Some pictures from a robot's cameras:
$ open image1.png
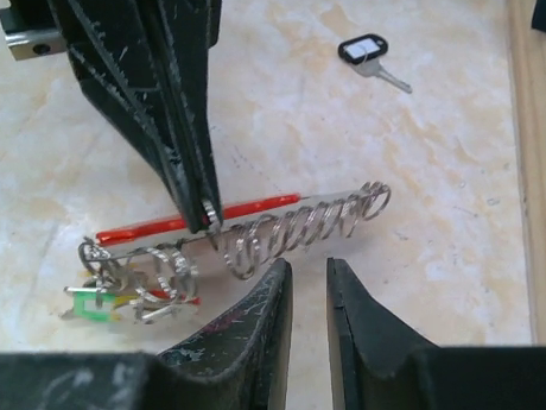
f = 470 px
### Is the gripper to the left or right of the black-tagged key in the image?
left

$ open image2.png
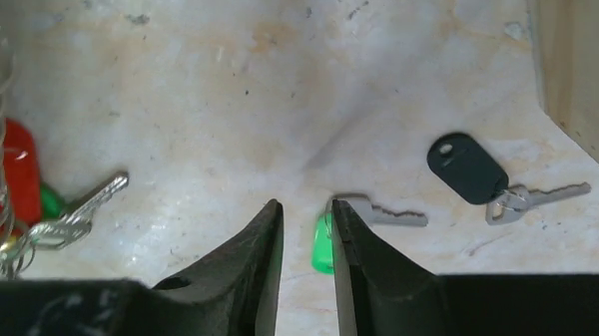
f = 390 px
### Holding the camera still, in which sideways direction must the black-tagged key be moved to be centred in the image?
left

